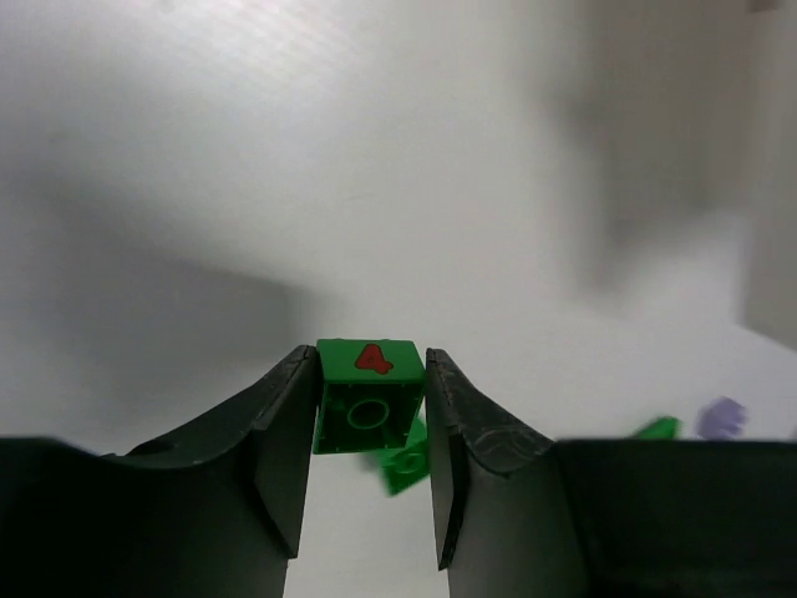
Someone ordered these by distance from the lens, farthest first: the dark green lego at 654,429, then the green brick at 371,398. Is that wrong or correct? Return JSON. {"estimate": "correct"}
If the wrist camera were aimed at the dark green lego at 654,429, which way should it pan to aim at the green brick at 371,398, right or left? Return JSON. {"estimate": "left"}
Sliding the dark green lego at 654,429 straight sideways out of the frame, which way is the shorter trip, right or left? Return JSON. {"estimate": "right"}
